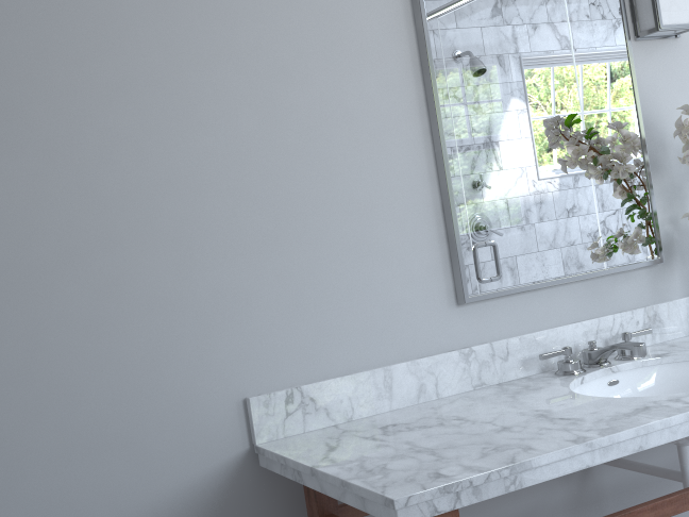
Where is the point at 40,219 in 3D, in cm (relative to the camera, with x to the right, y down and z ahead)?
(-65, -8, 198)

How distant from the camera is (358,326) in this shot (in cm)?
233

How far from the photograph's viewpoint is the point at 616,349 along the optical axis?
8.06ft

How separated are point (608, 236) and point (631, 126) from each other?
33 cm

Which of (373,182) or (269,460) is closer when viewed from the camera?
(269,460)

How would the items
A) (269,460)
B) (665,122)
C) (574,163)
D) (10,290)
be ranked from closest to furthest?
(10,290), (269,460), (574,163), (665,122)

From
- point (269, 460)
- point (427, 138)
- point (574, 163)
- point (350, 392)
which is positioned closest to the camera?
point (269, 460)

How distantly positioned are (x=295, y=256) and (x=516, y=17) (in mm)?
916

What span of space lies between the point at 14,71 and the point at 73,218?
337 mm

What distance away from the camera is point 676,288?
2815 millimetres

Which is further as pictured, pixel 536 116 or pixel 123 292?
pixel 536 116

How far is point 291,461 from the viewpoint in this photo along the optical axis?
1993 mm

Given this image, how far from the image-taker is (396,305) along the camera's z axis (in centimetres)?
238

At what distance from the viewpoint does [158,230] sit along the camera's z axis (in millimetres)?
2099

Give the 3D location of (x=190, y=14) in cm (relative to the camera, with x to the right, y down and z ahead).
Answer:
(-36, -57, 215)

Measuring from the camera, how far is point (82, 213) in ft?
6.63

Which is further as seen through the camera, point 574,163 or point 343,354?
point 574,163

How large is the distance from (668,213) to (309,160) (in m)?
1.16

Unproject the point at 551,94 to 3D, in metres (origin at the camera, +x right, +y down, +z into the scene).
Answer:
(0.56, -0.45, 2.59)

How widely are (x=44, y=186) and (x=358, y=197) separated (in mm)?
766

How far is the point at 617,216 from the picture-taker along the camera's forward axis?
2685 millimetres

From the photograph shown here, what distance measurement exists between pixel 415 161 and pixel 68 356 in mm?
991

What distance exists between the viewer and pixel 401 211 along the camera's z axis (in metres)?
2.39
